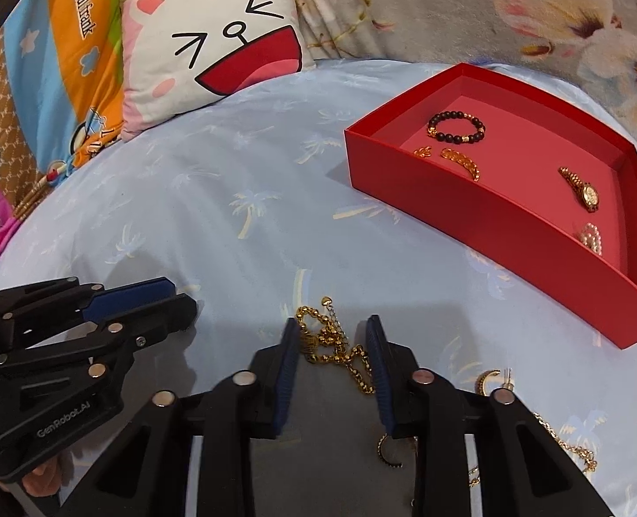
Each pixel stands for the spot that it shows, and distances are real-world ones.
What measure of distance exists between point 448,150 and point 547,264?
0.131 m

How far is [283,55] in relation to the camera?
0.364m

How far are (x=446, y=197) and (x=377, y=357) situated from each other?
9.7 centimetres

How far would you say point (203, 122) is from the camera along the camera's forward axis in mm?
329

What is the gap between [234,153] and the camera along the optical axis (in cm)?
25.0

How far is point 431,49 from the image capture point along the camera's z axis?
0.320m

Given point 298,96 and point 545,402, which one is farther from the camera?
point 298,96

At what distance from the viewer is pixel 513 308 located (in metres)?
0.121

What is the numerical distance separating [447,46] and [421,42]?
45 millimetres

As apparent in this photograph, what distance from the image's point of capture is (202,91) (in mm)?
352

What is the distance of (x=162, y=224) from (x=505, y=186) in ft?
0.905

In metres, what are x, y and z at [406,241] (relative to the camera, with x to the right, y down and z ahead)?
(0.052, -0.010, 0.158)

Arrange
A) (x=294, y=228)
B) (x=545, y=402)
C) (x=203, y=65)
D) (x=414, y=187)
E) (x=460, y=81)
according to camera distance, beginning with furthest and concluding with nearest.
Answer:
(x=203, y=65) > (x=460, y=81) > (x=294, y=228) > (x=414, y=187) > (x=545, y=402)

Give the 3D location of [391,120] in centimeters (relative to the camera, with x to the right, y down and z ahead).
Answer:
(5.6, -10.8, 18.9)

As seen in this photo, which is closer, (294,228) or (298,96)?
(294,228)

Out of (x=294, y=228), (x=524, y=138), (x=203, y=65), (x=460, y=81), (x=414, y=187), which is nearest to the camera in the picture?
(x=414, y=187)

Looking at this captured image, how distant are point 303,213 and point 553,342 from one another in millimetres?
178

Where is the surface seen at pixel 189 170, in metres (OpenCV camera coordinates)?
(-0.131, -0.087, 0.242)

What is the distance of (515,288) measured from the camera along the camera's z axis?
128 mm

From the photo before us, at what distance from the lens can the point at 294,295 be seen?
0.469ft

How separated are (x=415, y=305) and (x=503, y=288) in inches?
2.25

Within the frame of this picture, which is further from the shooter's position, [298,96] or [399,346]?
[298,96]

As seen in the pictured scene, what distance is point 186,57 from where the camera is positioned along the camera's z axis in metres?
0.308
